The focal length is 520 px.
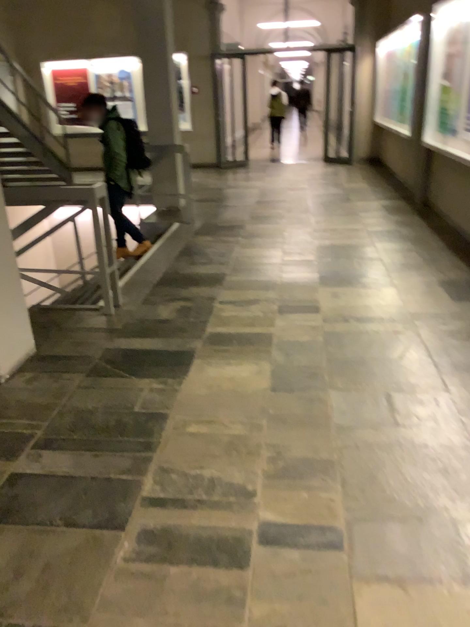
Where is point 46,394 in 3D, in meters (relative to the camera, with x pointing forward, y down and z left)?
(2.69, 0.46, 0.98)

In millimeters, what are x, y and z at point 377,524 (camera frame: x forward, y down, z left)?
(1809, 760, -500)

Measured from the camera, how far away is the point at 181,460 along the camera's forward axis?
2154 mm

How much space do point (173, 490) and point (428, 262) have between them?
3286 mm

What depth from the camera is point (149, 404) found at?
102 inches

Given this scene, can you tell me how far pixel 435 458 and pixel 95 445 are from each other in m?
1.45

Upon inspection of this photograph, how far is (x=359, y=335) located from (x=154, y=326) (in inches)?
52.8

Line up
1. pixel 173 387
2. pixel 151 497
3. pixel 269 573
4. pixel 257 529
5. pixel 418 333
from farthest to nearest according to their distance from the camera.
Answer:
pixel 418 333 → pixel 173 387 → pixel 151 497 → pixel 257 529 → pixel 269 573

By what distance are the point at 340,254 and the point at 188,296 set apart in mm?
1577

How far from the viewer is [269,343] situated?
10.5 ft

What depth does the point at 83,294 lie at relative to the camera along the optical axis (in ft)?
12.9

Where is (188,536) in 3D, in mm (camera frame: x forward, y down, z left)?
(1784, 792, 157)

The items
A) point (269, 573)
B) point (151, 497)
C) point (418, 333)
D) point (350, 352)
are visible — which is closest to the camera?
point (269, 573)

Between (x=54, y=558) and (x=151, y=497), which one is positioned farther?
(x=151, y=497)

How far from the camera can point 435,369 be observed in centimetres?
283

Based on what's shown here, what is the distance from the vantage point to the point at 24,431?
2400 millimetres

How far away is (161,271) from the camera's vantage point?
180 inches

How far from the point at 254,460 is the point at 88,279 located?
2.46 metres

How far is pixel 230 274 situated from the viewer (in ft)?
14.5

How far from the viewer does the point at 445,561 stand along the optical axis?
1.66 m

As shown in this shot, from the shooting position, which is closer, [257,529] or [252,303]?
[257,529]

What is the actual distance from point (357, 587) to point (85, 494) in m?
1.05
